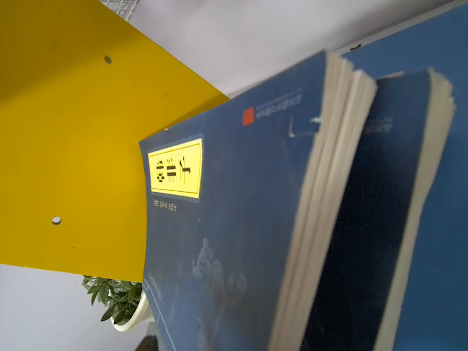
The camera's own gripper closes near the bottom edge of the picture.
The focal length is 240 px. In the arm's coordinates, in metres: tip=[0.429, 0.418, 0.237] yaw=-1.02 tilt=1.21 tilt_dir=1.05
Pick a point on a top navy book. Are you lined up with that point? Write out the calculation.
Top navy book: at (235, 226)
Where the gripper would land if it went straight down: (216, 350)
Gap right in the image ~ 0.024 m
Gap up in the image ~ 0.039 m
Image right, in the arm's axes = (cos(yaw), sin(yaw)) = (cos(-1.02), sin(-1.02)) = (0.523, -0.852)
Image up, in the arm's axes = (-sin(yaw), cos(yaw)) = (0.852, 0.523)
Move = gap right * image right + gap up * image up = 0.024 * (0.523, -0.852) + 0.039 * (0.852, 0.523) = (0.046, 0.000) m
Target = tip + move = (0.429, 0.418) + (0.046, 0.000) = (0.475, 0.418) m
Length of the move = sqrt(0.046**2 + 0.000**2) = 0.046 m
Lined up (within 0.02 m)? 0.046 >= 0.02, so no
